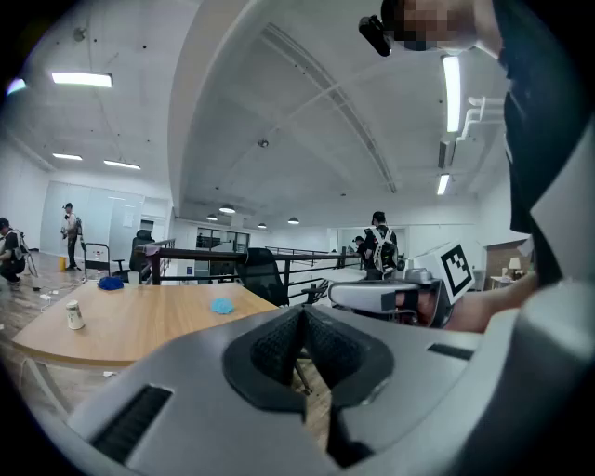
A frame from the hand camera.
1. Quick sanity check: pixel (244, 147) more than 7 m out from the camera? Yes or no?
no
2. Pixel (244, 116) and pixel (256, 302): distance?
3.39 m
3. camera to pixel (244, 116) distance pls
2.30 m
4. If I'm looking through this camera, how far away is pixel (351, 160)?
3.60 m
